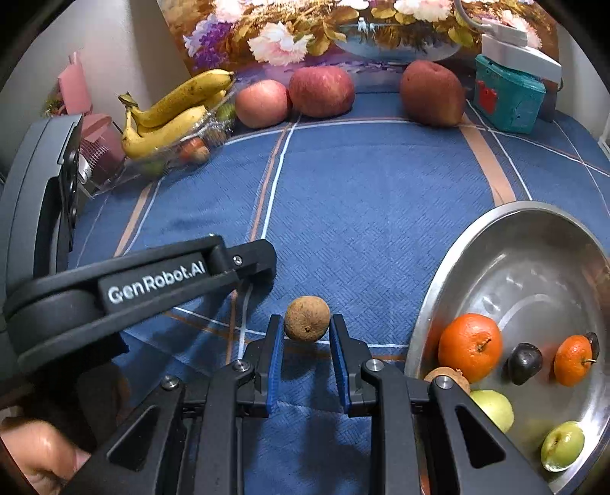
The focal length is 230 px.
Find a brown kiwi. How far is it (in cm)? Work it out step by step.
Pixel: (308, 313)
Edges: (304, 341), (309, 295)
Size in pixels = √((309 - 304)² + (341 - 295)²) = 46 px
Physical size ≈ 2.5 cm
Distance = focal length × physical size / size in pixels = 230 × 2.5 / 46 = 12.5 cm
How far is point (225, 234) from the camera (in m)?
0.201
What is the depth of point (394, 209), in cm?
16.4
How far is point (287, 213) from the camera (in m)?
0.191
